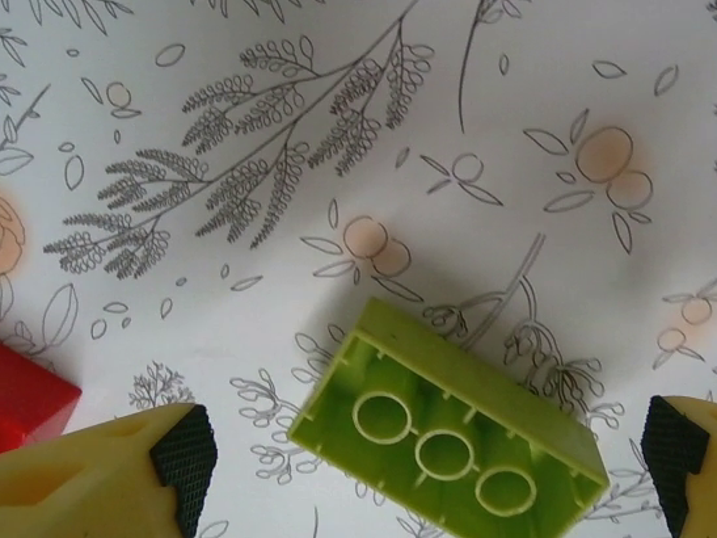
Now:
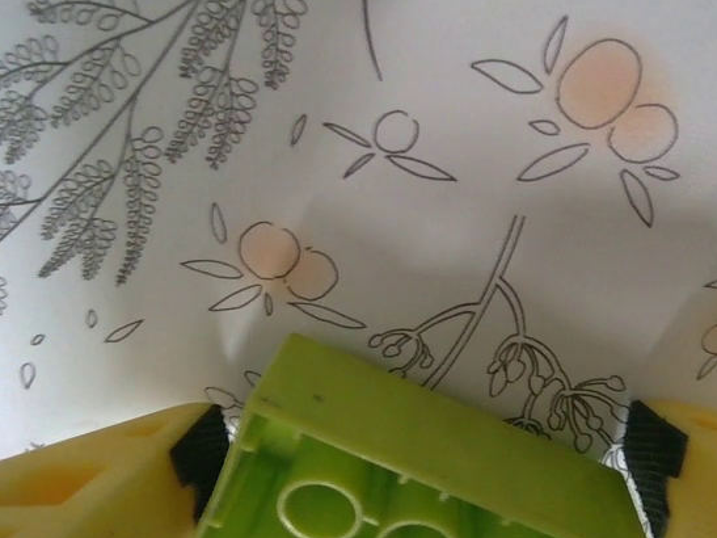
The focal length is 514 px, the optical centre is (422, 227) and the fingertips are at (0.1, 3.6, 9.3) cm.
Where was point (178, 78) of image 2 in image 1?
[329, 113]
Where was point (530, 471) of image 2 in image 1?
[529, 413]
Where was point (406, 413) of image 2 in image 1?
[448, 362]
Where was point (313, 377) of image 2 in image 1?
[389, 323]
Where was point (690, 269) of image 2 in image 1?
[653, 286]
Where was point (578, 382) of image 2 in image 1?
[568, 361]
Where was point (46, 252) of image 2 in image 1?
[205, 218]
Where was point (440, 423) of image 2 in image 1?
[470, 372]
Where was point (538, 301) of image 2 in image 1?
[546, 297]
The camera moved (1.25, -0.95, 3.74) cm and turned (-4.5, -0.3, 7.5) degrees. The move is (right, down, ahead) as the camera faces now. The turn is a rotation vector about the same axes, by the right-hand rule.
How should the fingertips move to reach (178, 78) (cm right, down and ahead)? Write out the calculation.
Same point in image 1: (329, 113)
Lens distortion: small
Without the rotation = (329, 113) rotated by (4.5, 0.3, -7.5) degrees = (313, 83)
Shift in x = 313 - 178 = 135 px
Pixels from centre = 313 - 422 = -109 px
Depth = (focal length * move right - pixels from centre * move ahead) / shift = (514 * 1.25 - (-109) * 3.74) / 135 = (642.5 - (-407.66)) / 135 = 1050.16 / 135 = 7.8 cm
Right of the camera = (x - centre x) * depth / focal length = (178 - 422) * 7.8 / 514 = -3.7 cm
Down from the camera = (y - centre y) * depth / focal length = (78 - 227) * 7.8 / 514 = -2.3 cm
Offset = (right, down, depth) - fingertips = (-3.7, -2.3, 7.8) - (0.1, 3.6, 9.3) = (-3.8, -5.9, -1.5) cm
Between the fingers? no
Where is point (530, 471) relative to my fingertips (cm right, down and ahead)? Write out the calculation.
Same point in image 1: (529, 413)
Lens distortion: small
Without the rotation = (529, 413) rotated by (4.5, 0.3, -7.5) degrees = (549, 354)
Shift in y = 354 - 471 = -117 px
Pixels from centre = 354 - 227 = 127 px
Depth = (focal length * move down - pixels from centre * move ahead) / shift = (514 * (-0.95) - 127 * 3.74) / (-117) = (-488.3 - 474.98) / (-117) = -963.28 / (-117) = 8.2 cm
Right of the camera = (x - centre x) * depth / focal length = (530 - 422) * 8.2 / 514 = 1.7 cm
Down from the camera = (y - centre y) * depth / focal length = (471 - 227) * 8.2 / 514 = 3.9 cm
Offset = (right, down, depth) - fingertips = (1.7, 3.9, 8.2) - (0.1, 3.6, 9.3) = (1.6, 0.3, -1.1) cm
Between the fingers? yes
